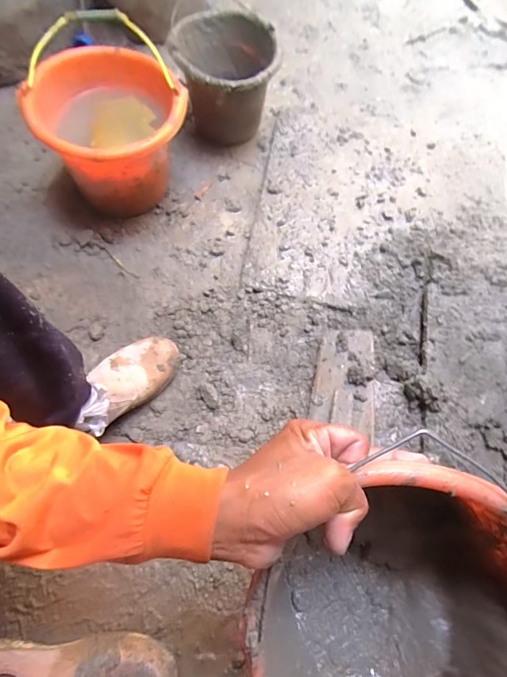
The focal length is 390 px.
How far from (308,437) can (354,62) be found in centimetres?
118.9

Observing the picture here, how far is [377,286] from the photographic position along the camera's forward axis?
73.9cm

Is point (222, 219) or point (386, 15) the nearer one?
point (222, 219)

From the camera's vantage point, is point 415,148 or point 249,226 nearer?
point 249,226

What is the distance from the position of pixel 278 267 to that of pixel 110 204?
37.6 cm

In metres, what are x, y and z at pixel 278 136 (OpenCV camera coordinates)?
(0.058, -0.468, 0.963)

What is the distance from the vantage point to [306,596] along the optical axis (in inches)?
13.64

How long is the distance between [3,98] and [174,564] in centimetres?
109.5

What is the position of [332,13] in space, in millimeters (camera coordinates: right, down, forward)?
(223, -912, 1199)

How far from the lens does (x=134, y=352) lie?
0.631 meters

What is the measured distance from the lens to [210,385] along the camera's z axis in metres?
0.652

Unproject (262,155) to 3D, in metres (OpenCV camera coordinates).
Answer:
(0.020, -0.427, 0.963)

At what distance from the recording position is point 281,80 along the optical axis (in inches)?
41.61

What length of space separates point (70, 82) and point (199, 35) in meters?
0.326

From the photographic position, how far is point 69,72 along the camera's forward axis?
722mm

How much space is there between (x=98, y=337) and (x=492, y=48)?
130.9 centimetres

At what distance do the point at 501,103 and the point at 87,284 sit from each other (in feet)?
3.644

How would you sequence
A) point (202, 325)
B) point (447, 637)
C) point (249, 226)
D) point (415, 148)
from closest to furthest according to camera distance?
point (447, 637)
point (202, 325)
point (249, 226)
point (415, 148)

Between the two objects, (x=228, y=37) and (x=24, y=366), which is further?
(x=228, y=37)

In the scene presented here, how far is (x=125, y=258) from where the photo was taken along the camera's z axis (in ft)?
2.601

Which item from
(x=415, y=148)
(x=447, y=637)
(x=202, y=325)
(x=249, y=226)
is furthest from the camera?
(x=415, y=148)

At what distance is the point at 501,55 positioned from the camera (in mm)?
1154

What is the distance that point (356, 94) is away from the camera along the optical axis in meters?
1.056
